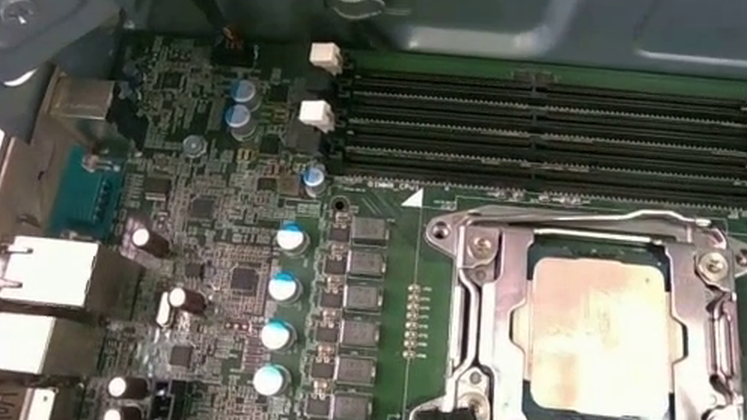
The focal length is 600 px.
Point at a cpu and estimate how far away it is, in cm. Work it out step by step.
Position in the image: (597, 330)
Opposite edges: (512, 332), (670, 342)
Apparent size = √((670 − 512)² + (342 − 332)²) = 158 px
True size ≈ 4.5 cm
Depth = focal length × true size ÷ apparent size = 600 × 4.5 ÷ 158 = 17.1 cm
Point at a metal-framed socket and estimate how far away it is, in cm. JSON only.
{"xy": [475, 318], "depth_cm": 17.3}
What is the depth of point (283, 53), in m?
0.205
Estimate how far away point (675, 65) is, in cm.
19.9
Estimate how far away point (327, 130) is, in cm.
18.5
